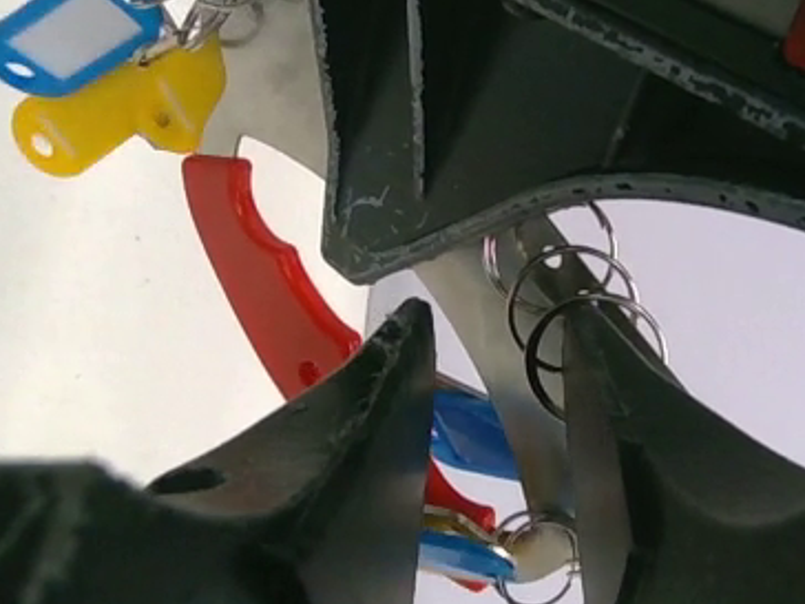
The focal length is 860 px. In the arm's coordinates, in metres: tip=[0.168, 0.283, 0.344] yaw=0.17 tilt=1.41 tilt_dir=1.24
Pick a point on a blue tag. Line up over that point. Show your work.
Blue tag: at (113, 21)
Where the gripper would land: left of the image
Error right in the image: about -0.007 m (measured parallel to the ground, though from here the point appears right of the landing spot)
Error up in the image: about 0.063 m
Image right, in the arm's axes = (cos(yaw), sin(yaw)) = (cos(0.17), sin(0.17)) = (0.986, 0.169)
Image up, in the arm's axes = (-sin(yaw), cos(yaw)) = (-0.169, 0.986)
Move = error right * image right + error up * image up = -0.007 * (0.986, 0.169) + 0.063 * (-0.169, 0.986) = (-0.018, 0.061) m
Goal = tip + move = (0.168, 0.283) + (-0.018, 0.061) = (0.150, 0.344) m
Length of the move = sqrt((-0.018)^2 + 0.061^2) = 0.064 m
Lined up already (within 0.02 m)? 0.064 >= 0.02, so no
